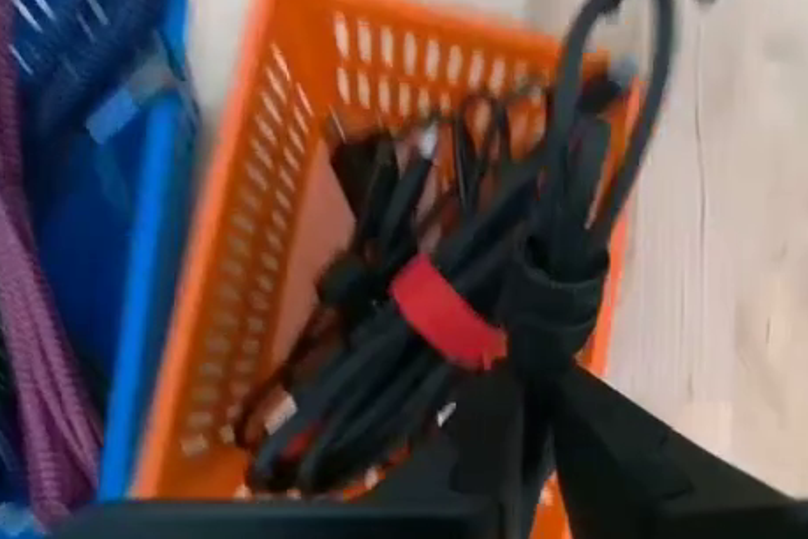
Relative to the orange basket at (361, 55), is the blue basket at (106, 268) on the left or the right in the image?
Answer:
left
relative to the blue basket at (106, 268), is the orange basket at (361, 55) down or up in the photo
Answer:
up
If the camera-carrying gripper advances 20 centimeters, do the fingertips stop short of the point even with the orange basket at (361, 55)? (yes/no)
Answer:
No
So if the arm pushes the gripper 3 centimeters forward, do the fingertips end up past the blue basket at (106, 268) or not? (yes/no)
Answer:
No
